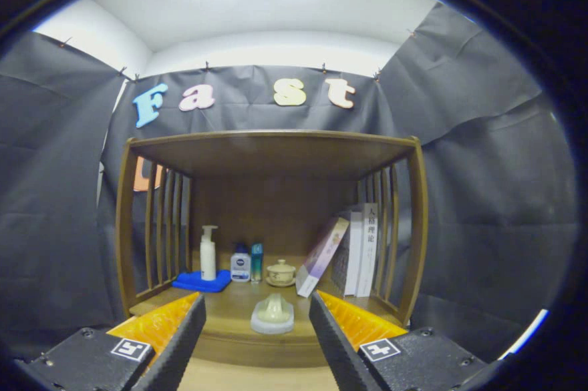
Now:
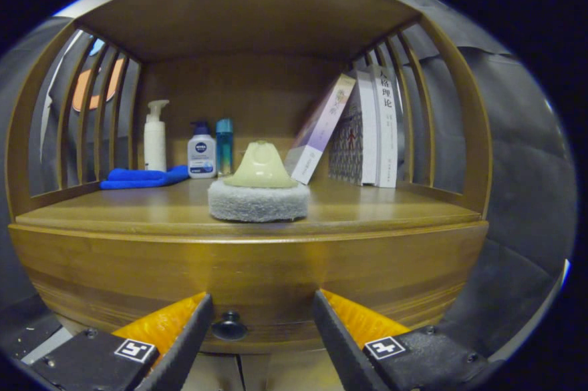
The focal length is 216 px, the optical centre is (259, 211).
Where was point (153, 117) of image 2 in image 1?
[206, 238]
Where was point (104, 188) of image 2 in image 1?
[175, 286]
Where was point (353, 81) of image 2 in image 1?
[347, 223]
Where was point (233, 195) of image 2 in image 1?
[260, 325]
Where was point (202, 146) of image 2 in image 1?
[241, 261]
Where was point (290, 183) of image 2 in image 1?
[285, 319]
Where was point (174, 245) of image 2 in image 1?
[236, 343]
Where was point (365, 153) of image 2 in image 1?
[349, 276]
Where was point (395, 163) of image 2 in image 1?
[370, 282]
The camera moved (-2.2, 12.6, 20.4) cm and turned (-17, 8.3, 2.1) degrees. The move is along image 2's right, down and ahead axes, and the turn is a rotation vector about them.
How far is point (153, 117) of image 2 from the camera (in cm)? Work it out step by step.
Same point in image 1: (206, 238)
Lens distortion: too large to triangulate
Estimated depth ≈ 32.9 cm
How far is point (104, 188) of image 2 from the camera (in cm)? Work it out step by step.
Same point in image 1: (175, 286)
Lens distortion: too large to triangulate
Estimated depth ≈ 28.6 cm
